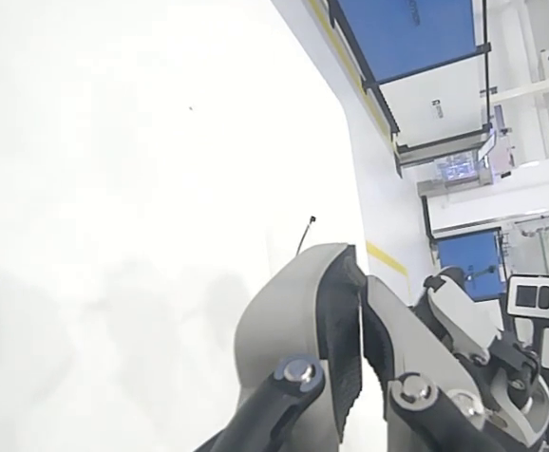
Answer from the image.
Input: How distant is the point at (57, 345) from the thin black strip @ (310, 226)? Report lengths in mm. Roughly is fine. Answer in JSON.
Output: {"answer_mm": 347}
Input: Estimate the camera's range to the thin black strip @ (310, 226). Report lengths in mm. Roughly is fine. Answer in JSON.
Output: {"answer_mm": 523}
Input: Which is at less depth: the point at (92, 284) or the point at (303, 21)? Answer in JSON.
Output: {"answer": "point at (92, 284)"}
